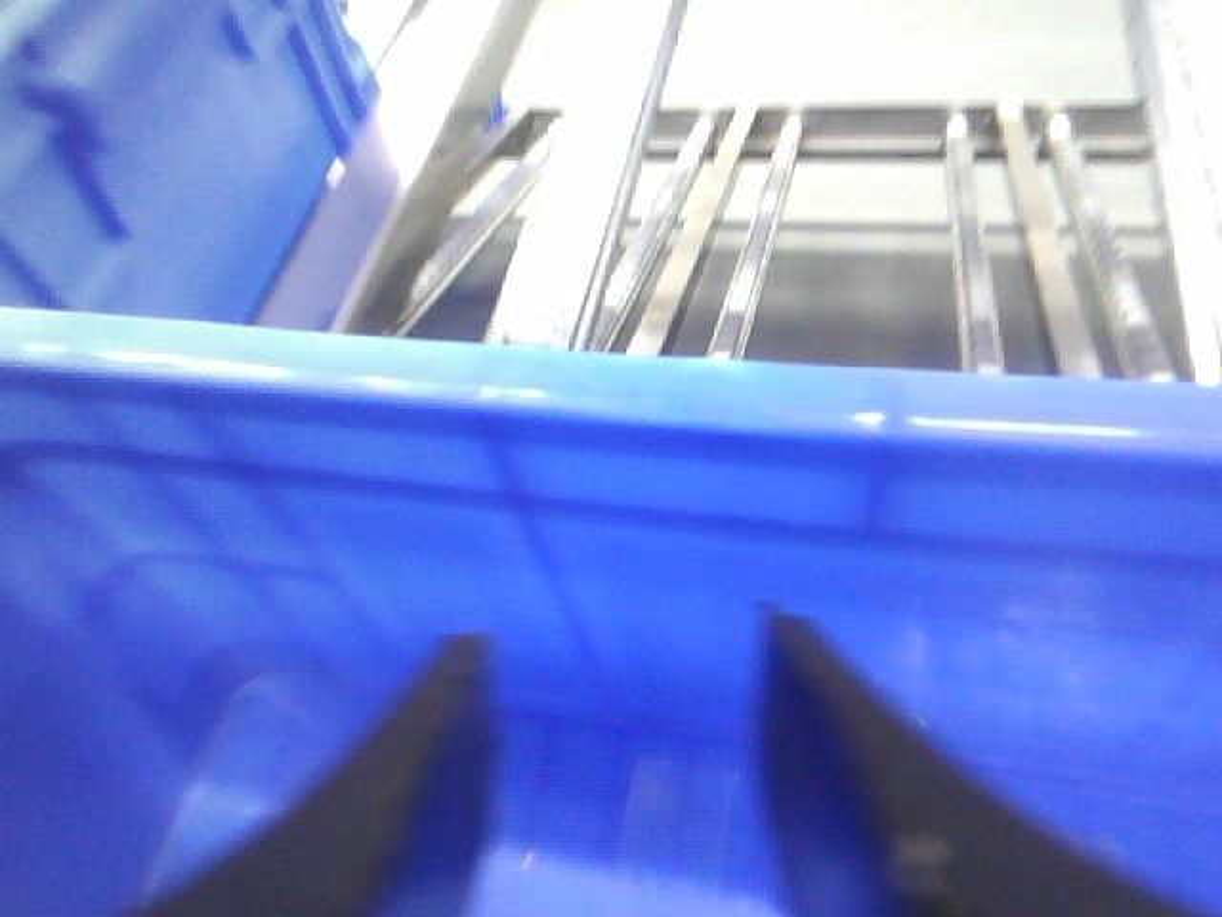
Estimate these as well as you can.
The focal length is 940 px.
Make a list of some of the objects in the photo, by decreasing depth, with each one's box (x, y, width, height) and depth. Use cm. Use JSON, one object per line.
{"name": "blue plastic bin", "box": [0, 0, 374, 323], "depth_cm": 34.5}
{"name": "blue plastic bin", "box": [0, 309, 1222, 606], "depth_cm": 24.6}

